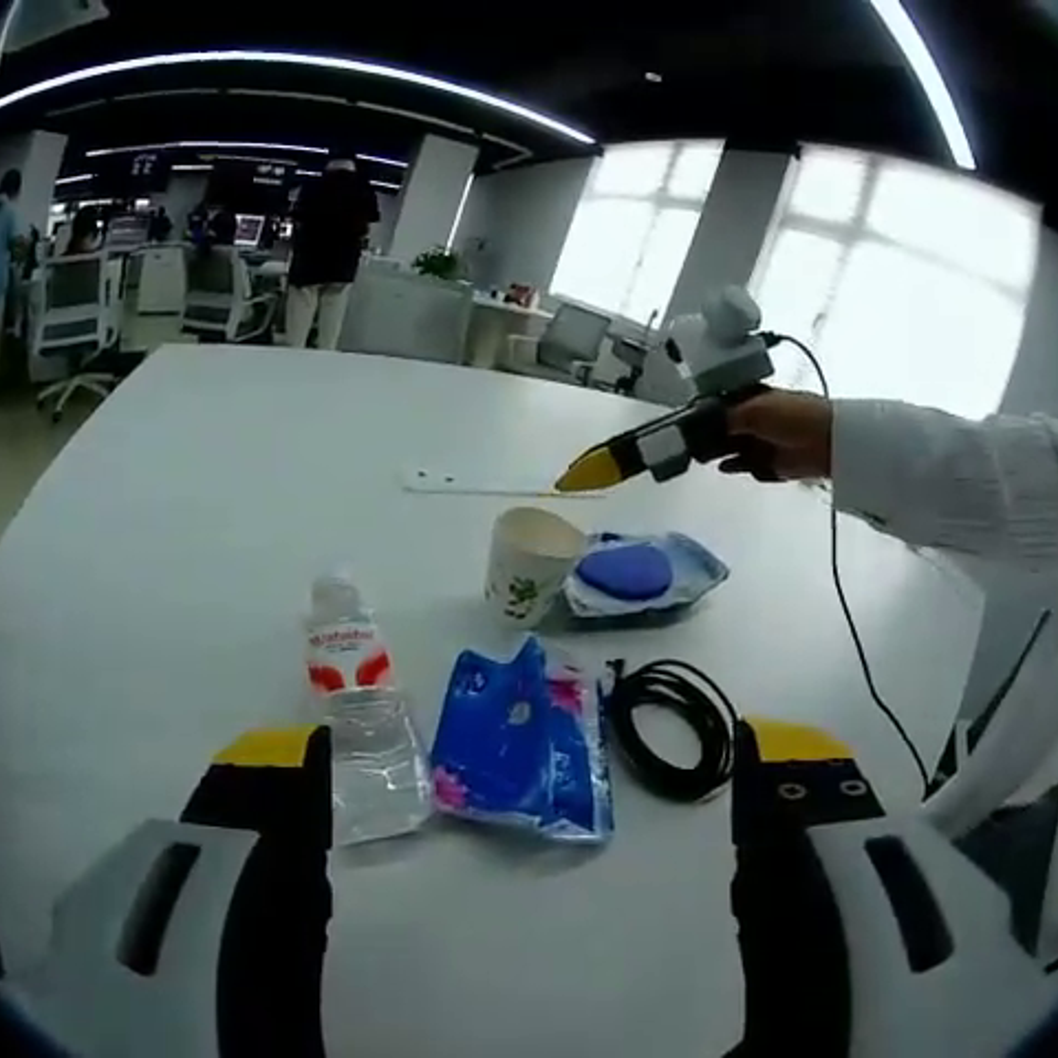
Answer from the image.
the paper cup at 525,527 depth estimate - 37.6 cm
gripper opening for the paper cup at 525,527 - 5.9 cm
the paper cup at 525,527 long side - 9.1 cm
